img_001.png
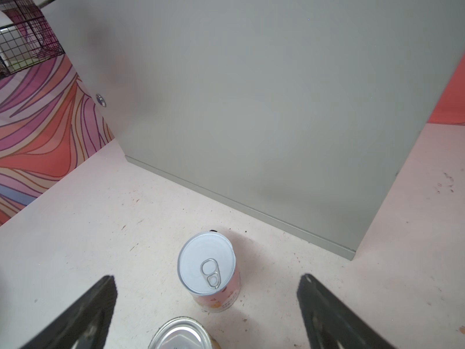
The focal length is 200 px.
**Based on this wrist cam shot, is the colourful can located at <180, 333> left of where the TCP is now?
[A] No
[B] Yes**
B

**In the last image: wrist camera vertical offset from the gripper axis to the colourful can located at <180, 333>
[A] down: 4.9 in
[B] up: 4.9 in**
A

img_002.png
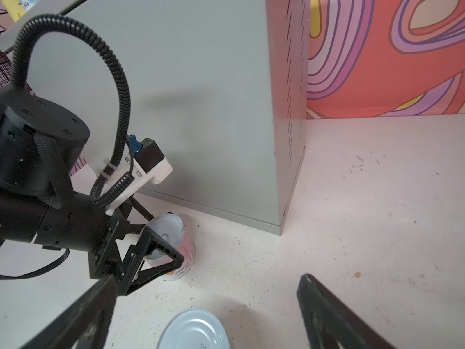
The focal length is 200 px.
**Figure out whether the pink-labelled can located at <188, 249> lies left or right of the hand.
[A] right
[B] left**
B

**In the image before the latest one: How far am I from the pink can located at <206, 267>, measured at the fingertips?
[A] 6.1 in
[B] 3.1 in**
A

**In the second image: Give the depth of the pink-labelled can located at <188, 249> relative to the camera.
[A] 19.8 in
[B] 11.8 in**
B

